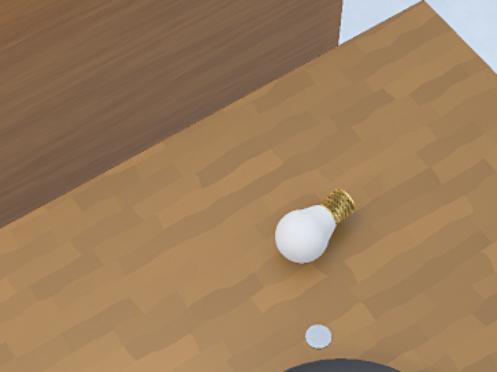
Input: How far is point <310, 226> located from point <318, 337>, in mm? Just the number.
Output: 95
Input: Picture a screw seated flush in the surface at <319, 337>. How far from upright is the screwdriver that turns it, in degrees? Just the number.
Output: 0
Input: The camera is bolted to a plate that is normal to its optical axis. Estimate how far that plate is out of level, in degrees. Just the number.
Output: 32
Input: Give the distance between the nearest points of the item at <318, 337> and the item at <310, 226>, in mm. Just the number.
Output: 56
